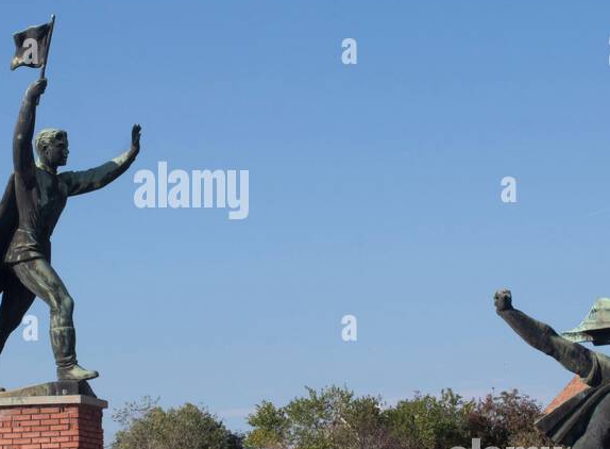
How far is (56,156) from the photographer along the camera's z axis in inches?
582

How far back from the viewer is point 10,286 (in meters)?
14.7

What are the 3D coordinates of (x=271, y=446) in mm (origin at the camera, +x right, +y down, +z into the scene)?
(-991, 6547, 45548)

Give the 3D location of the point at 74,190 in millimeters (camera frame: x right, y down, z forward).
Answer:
(-2230, -325, 14849)

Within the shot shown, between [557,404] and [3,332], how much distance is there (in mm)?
11195

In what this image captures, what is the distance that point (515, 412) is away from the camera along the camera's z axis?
41949mm

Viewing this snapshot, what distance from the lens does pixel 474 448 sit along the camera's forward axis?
117ft

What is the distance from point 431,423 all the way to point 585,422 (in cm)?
2086

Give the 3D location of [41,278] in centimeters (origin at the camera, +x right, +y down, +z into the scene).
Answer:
(-247, 50, 1434)

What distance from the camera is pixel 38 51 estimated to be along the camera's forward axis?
46.9ft

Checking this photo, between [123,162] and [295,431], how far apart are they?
3912 cm

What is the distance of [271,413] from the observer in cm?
6862

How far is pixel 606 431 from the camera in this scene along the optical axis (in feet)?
74.3

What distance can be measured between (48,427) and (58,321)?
98 centimetres

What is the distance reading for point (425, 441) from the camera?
1629 inches

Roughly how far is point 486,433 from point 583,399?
19.3 m

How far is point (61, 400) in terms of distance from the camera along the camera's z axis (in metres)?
14.0
